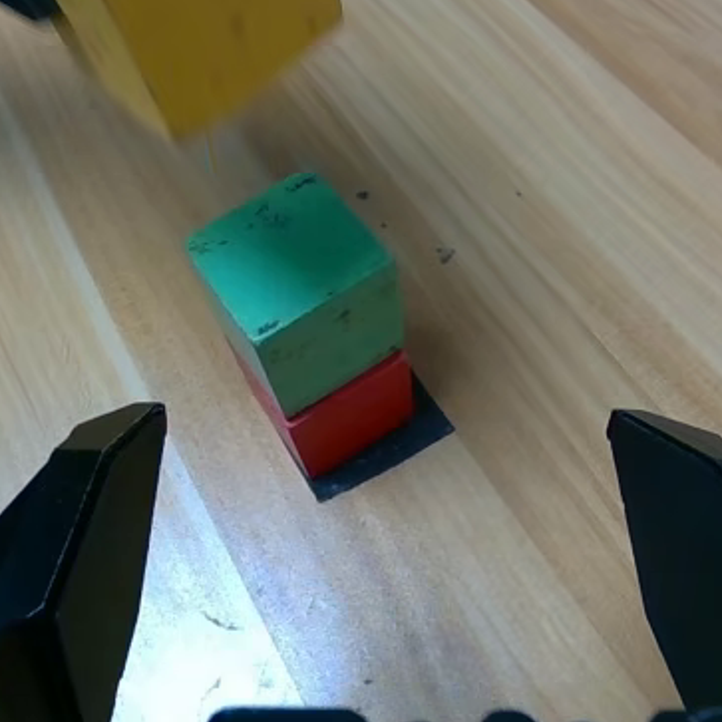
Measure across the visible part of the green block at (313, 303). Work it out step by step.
Physical size ≈ 5.5 cm
Opposite edges: (250, 202), (357, 374)
Size in pixels = √((357 - 250)² + (374 - 202)²) = 203 px
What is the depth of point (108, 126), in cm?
34.9
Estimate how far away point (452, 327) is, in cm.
27.5
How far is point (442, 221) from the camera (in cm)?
29.7
